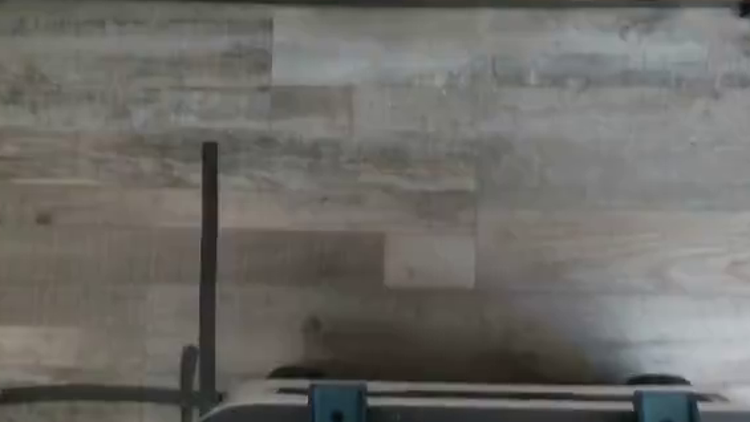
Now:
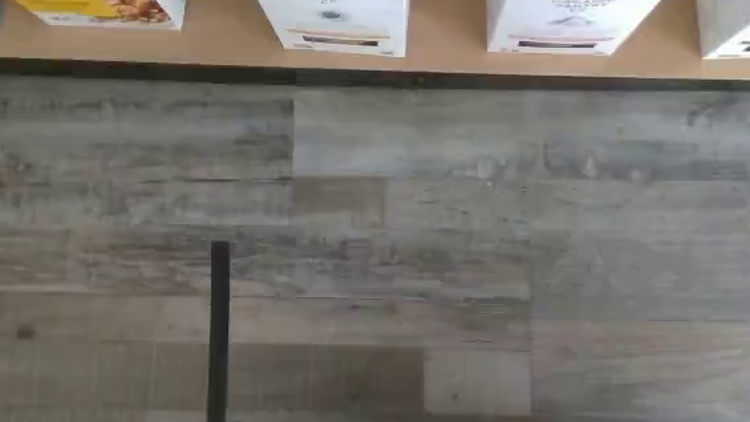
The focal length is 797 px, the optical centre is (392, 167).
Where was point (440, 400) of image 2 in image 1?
[398, 275]
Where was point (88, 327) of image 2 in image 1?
[98, 214]
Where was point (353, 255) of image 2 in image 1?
[325, 154]
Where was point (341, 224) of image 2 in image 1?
[315, 127]
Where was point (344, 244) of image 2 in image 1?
[317, 145]
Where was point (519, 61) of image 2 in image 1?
out of view
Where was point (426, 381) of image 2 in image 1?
[387, 260]
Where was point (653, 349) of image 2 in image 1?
[582, 233]
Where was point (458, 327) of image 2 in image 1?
[415, 214]
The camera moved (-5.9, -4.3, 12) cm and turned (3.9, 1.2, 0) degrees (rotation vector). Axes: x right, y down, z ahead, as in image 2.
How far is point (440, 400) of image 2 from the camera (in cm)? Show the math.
In image 1: (398, 275)
Lens distortion: small
Corrected for the turn = (398, 275) rotated by (-3.9, -1.2, 0) degrees = (381, 331)
Disparity in y = 331 − 400 = -69 px
Pixels from centre = 331 − 167 = 164 px
Depth = (focal length × move down − pixels from centre × move ahead) / disparity = (797 × (-4.3) − 164 × 12) / (-69) = (-3427.1 − 1968) / (-69) = -5395.1 / (-69) = 78.2 cm
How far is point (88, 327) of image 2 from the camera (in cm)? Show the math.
In image 1: (98, 214)
Lens distortion: small
Corrected for the turn = (98, 214) rotated by (-3.9, -1.2, 0) degrees = (77, 269)
Disparity in y = 269 − 327 = -58 px
Pixels from centre = 269 − 167 = 102 px
Depth = (focal length × move down − pixels from centre × move ahead) / disparity = (797 × (-4.3) − 102 × 12) / (-58) = (-3427.1 − 1224) / (-58) = -4651.1 / (-58) = 80.2 cm
